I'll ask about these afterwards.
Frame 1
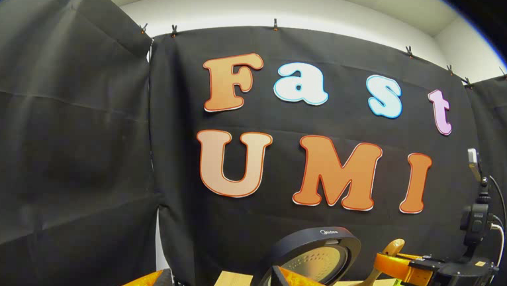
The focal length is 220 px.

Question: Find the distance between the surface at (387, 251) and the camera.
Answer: approximately 248 millimeters

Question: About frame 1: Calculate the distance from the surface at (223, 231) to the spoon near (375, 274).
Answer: approximately 774 millimeters

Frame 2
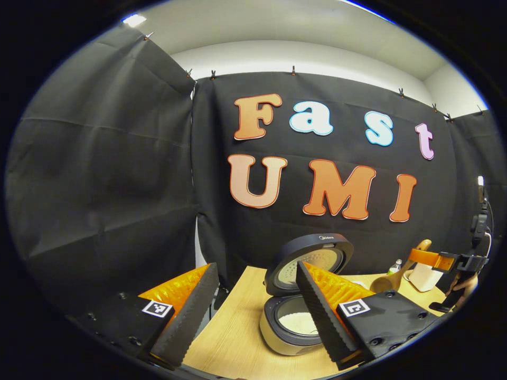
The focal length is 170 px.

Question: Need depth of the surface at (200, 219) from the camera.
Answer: approximately 1028 millimeters

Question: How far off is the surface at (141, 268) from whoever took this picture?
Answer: approximately 543 millimeters

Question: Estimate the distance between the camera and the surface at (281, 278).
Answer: approximately 394 millimeters

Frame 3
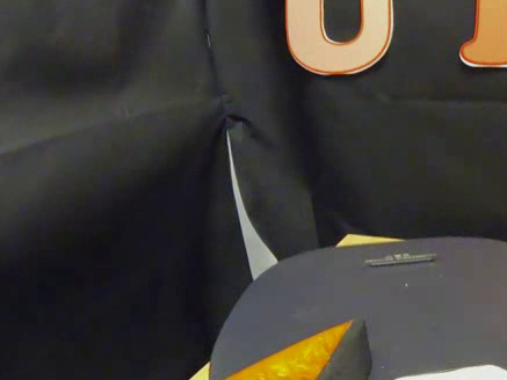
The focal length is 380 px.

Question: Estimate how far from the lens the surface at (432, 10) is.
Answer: approximately 576 millimeters

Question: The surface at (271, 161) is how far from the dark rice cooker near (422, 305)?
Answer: approximately 848 millimeters

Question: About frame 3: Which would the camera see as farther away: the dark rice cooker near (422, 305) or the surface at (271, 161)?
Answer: the surface at (271, 161)

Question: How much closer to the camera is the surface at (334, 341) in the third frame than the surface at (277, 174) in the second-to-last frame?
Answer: 741 millimeters

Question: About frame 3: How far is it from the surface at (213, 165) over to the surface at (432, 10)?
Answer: approximately 674 millimeters

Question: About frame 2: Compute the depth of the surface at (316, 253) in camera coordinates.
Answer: approximately 367 millimeters

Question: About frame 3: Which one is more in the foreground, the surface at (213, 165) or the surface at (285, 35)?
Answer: the surface at (285, 35)

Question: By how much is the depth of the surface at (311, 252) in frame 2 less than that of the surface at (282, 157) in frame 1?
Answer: 512 millimeters

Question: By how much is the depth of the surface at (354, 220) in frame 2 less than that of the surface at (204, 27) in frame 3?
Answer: 167 millimeters

